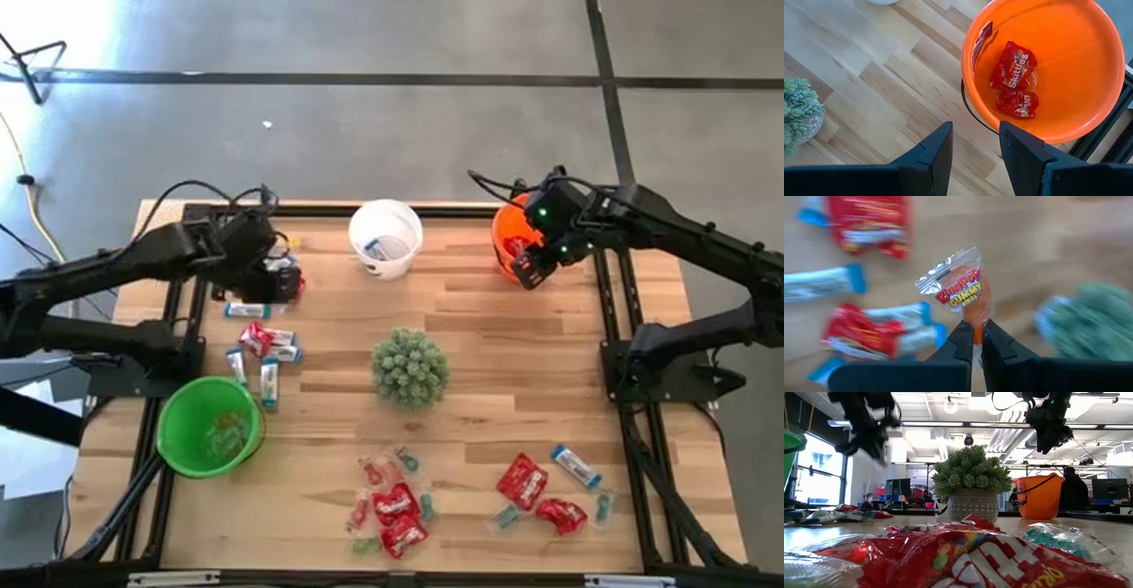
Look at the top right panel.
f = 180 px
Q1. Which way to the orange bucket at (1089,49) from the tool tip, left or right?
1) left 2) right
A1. 2)

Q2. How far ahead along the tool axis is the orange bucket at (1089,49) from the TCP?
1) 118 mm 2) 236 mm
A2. 1)

